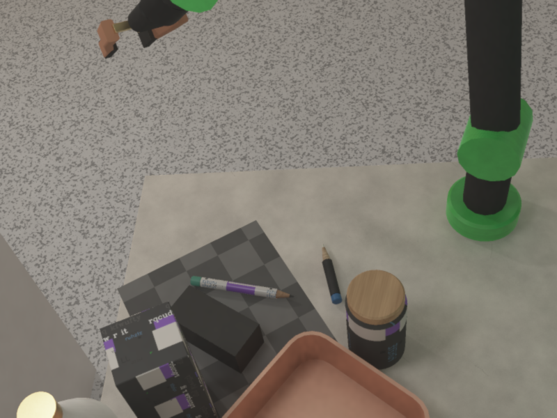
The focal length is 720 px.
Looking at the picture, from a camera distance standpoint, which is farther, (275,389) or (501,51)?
(275,389)

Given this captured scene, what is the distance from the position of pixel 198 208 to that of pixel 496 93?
464mm

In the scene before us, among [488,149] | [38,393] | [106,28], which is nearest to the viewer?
[38,393]

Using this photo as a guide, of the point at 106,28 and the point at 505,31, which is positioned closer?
the point at 505,31

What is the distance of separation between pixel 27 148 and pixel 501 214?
1.626 meters

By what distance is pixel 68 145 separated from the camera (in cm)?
216.6

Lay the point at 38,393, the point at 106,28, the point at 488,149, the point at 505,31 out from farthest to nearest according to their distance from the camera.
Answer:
the point at 106,28
the point at 488,149
the point at 505,31
the point at 38,393

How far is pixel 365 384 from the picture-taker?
33.41 inches

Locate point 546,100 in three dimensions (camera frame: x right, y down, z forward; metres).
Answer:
(0.763, -0.308, 2.061)

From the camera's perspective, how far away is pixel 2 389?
1257 mm

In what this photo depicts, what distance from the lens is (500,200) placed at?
0.936 meters

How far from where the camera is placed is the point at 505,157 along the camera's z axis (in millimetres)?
840

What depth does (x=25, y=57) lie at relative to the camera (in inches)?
96.53

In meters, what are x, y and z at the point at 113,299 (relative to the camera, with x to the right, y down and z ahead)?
(-0.414, 0.226, 1.812)

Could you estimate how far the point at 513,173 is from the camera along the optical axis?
0.856 m

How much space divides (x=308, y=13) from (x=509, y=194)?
1.602 meters

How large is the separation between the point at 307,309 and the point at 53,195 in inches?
51.66

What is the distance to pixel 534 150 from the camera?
1953mm

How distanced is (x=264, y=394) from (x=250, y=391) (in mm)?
43

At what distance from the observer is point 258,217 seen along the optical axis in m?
1.038

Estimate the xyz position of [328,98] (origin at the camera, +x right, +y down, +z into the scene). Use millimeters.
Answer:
(151, -330, 2165)

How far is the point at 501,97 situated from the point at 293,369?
0.399 metres

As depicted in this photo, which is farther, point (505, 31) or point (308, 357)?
point (308, 357)
